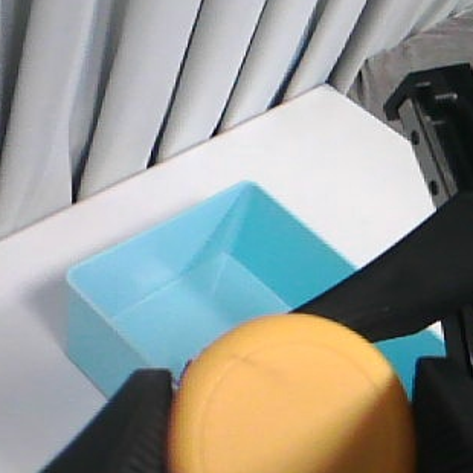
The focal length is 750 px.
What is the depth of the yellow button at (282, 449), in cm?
10.8
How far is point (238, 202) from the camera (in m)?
0.776
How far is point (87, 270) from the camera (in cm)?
63.2
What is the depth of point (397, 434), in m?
0.110
